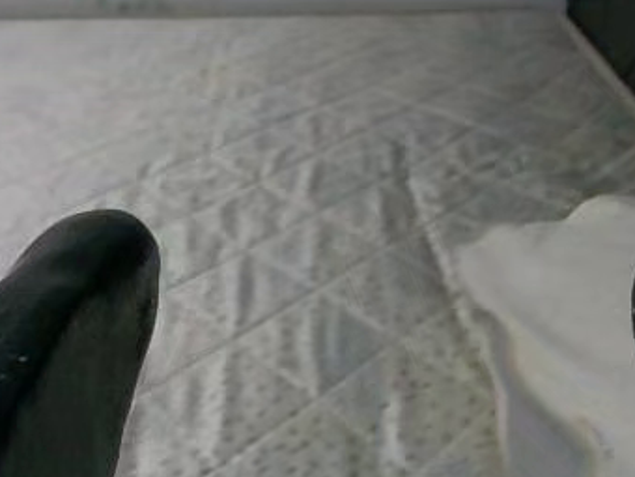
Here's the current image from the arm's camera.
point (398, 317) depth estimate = 67.8 cm
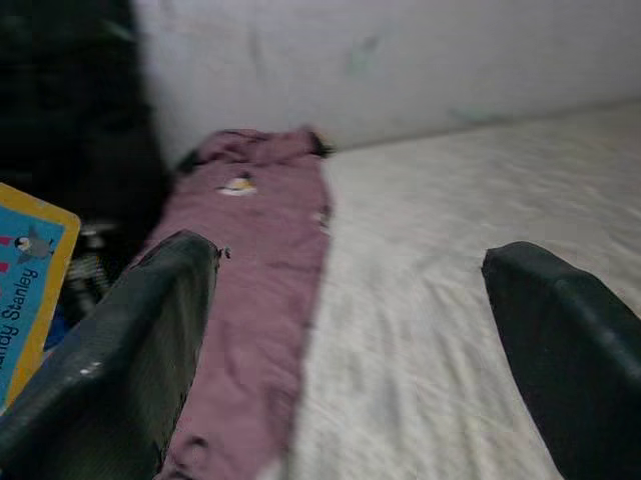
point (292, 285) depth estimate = 69.5 cm
